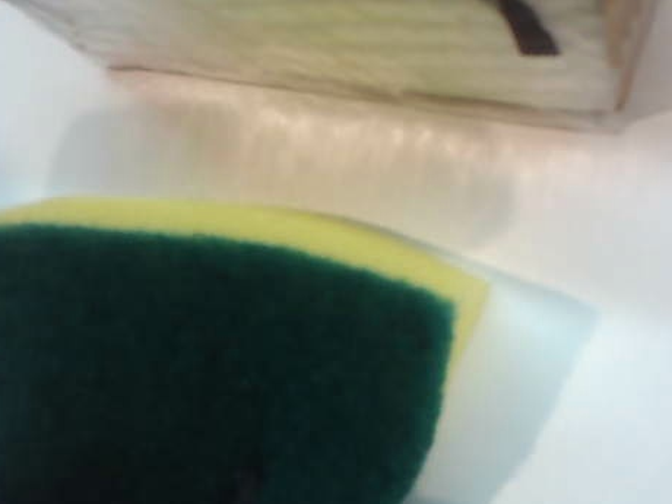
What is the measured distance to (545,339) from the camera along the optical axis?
0.09 m

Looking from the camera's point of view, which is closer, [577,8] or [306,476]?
[577,8]

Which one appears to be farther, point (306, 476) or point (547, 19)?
point (306, 476)

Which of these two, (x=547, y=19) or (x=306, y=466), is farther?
(x=306, y=466)

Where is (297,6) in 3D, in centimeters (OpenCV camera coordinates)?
(-0.5, -3.1, 8.3)

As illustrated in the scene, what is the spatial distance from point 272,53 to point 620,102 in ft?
0.16

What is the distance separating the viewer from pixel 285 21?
88 mm

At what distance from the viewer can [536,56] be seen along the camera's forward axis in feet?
0.26

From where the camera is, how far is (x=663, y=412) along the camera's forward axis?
7.9cm

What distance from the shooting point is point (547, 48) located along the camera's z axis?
0.08 m

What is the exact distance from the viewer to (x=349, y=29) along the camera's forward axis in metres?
0.09

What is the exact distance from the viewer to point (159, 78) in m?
0.12

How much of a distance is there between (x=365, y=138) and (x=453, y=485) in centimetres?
5.0

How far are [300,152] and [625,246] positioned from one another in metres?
0.05

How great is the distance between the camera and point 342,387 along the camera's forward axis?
9.3cm

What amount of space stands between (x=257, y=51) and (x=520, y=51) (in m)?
0.04

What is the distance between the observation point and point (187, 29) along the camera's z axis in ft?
0.33

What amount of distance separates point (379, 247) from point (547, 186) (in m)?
0.03

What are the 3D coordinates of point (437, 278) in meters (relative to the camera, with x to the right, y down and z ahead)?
(0.014, 0.004, 0.091)

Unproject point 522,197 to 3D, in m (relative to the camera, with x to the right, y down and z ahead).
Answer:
(0.025, -0.007, 0.088)

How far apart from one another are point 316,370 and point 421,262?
2.1cm
